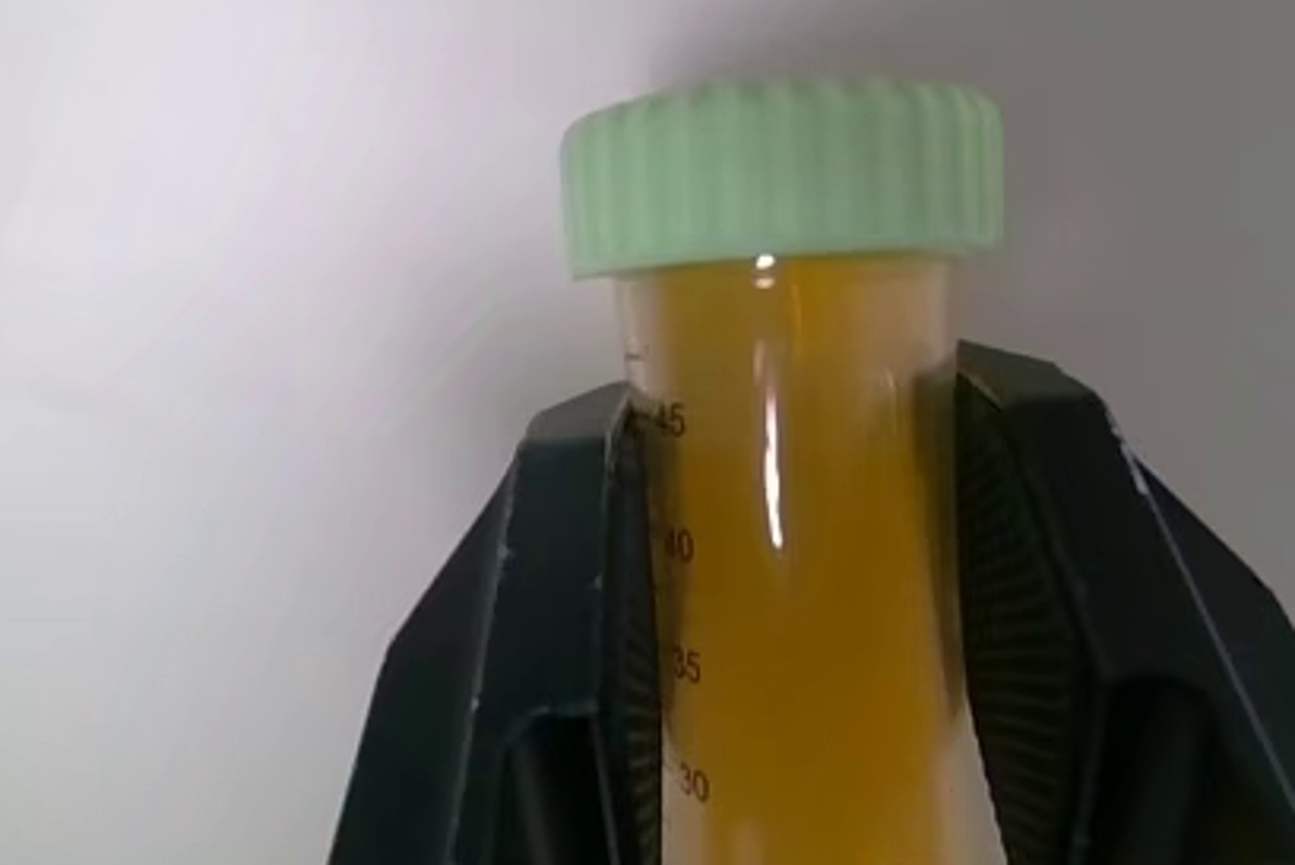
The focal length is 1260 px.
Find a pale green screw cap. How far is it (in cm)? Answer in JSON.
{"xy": [786, 175], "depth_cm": 8.2}
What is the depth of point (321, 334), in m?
0.118
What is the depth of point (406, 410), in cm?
11.7
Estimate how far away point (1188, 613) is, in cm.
6.8
